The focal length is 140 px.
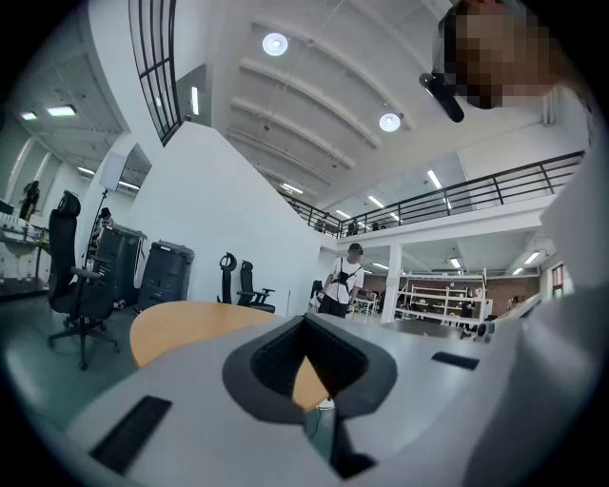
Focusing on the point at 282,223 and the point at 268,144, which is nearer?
the point at 282,223

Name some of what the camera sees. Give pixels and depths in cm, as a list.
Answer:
- table (181, 323): 48.4 cm

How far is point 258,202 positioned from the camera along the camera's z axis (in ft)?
9.433

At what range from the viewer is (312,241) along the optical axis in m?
3.510

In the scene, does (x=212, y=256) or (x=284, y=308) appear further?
(x=284, y=308)

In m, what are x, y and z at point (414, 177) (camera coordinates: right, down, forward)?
(4.554, -2.756, 4.838)

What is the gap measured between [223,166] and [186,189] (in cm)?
86.2

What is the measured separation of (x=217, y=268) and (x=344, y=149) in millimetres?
6457

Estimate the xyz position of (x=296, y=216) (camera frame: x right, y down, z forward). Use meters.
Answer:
(-0.202, -0.637, 3.342)

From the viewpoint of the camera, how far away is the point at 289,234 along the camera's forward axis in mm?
3190

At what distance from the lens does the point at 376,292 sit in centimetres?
736.6

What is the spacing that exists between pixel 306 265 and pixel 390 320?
8.353 feet

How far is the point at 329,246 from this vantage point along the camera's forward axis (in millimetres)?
5746

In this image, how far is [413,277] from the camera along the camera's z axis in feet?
11.022

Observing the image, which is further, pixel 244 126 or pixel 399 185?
pixel 399 185

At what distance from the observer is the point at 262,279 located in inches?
107.44

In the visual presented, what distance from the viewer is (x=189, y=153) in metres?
2.153

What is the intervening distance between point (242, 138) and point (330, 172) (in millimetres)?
4504
